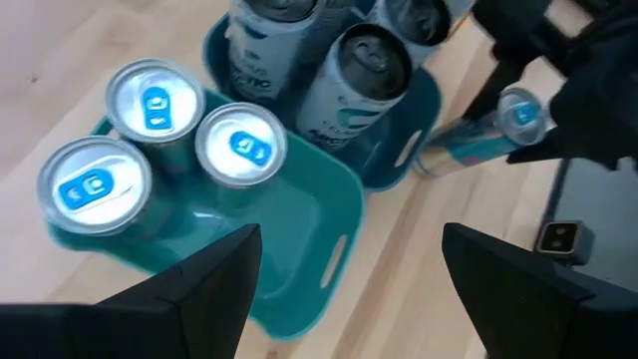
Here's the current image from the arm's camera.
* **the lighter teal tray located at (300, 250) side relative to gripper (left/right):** left
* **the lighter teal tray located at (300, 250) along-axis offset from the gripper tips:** 7.2 inches
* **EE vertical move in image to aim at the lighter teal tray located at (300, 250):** down
